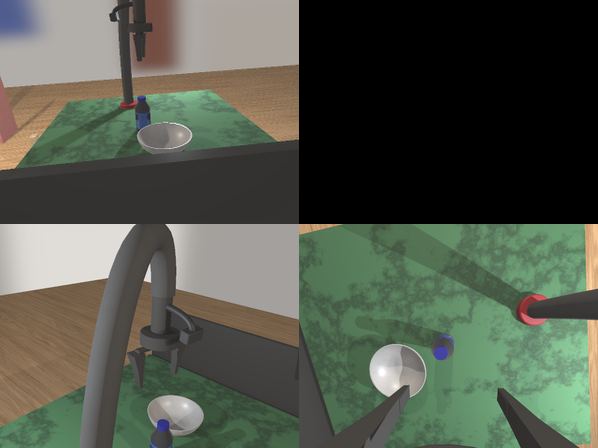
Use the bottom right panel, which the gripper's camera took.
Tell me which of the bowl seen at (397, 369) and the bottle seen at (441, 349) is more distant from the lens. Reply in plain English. Given the bowl seen at (397, 369) and the bottle seen at (441, 349), the farther one from the lens is the bowl.
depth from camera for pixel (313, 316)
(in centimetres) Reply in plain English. Seen from the camera, pixel (313, 316) lies at a depth of 40.8 cm.
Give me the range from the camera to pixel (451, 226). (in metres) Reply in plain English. The distance between the lens and pixel (451, 226) is 0.352 m.
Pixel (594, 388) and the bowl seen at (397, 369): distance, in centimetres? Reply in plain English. The direct distance between pixel (594, 388) and the bowl seen at (397, 369) works out to 185.6 cm.
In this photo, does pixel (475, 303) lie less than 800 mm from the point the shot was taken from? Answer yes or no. yes
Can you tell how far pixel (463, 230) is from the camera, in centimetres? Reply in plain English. Along the camera's viewing axis, pixel (463, 230) is 35.1 cm out.
